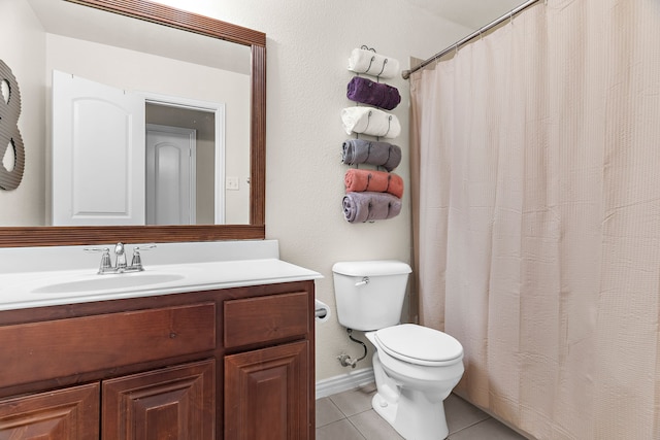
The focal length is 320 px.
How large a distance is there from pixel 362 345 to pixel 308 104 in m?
1.44

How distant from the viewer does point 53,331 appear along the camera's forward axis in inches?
31.7

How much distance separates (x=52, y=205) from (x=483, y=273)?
6.18 feet

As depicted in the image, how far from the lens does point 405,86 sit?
2080 millimetres

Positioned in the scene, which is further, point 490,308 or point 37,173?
point 490,308

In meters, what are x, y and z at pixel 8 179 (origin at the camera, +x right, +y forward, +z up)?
(-1.18, 1.16, 0.15)

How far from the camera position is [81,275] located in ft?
3.74

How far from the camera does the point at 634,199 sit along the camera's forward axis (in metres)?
1.06

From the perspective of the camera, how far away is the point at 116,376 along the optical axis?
877 millimetres

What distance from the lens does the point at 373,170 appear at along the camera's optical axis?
1.91m

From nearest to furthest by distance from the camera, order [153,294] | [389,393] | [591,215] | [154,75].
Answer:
[153,294]
[591,215]
[154,75]
[389,393]

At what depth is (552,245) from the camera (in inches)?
50.8

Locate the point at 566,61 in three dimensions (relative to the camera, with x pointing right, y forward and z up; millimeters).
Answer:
(924, 1242, 620)

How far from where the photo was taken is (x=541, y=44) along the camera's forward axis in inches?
52.8

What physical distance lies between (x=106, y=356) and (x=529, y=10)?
2.00m

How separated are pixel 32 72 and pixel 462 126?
189 centimetres

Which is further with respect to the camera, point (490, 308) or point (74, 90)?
point (490, 308)

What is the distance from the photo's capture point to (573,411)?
1.21 metres

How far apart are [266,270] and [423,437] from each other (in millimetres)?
1054

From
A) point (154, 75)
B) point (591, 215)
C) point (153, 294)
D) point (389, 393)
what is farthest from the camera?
point (389, 393)

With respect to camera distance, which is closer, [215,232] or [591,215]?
[591,215]

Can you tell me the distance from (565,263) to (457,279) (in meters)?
0.54

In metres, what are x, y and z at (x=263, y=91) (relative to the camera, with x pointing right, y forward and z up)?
(-0.33, 1.58, 0.64)
